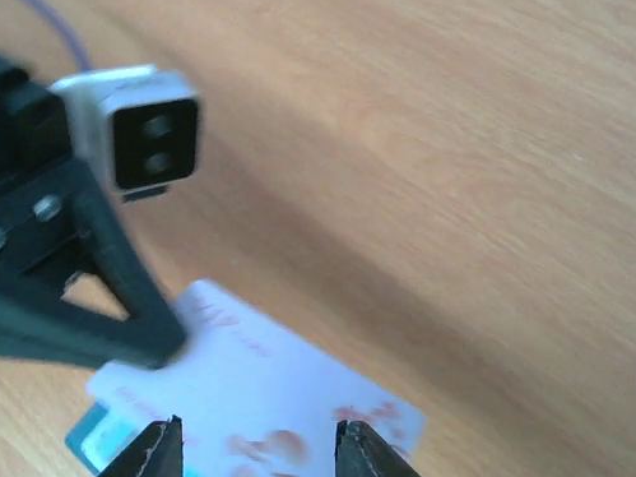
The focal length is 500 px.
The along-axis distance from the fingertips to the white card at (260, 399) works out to 4.1 centimetres.
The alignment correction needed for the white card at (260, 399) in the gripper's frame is 0.1 centimetres to the right and 2.3 centimetres down.
